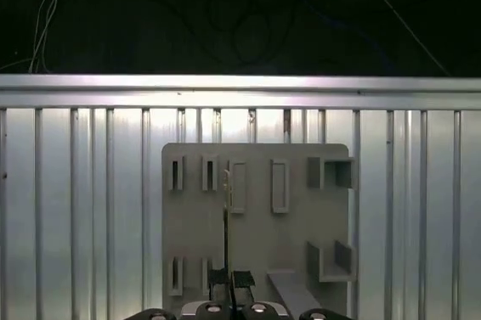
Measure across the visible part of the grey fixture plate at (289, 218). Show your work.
Physical size: about 20.5 cm
Edges: (162, 228), (347, 228)
Size in the image = 347 - 162 = 185 px
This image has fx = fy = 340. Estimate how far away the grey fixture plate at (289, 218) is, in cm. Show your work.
Distance = focal length * physical size / size in the image = 340 * 20.5 / 185 = 37.7 cm
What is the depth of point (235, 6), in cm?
120.7
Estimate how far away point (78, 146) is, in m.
0.38
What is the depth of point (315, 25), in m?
1.22
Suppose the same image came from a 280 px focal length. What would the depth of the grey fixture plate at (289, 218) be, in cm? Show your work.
Distance = focal length * physical size / size in the image = 280 * 20.5 / 185 = 31.0 cm
